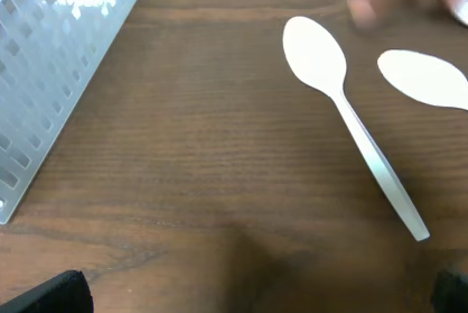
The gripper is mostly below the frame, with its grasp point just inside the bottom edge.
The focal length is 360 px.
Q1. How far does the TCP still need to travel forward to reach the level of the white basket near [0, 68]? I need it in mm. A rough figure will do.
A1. About 121 mm.

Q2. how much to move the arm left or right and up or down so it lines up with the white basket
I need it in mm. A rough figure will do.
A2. 134 mm left, 39 mm up.

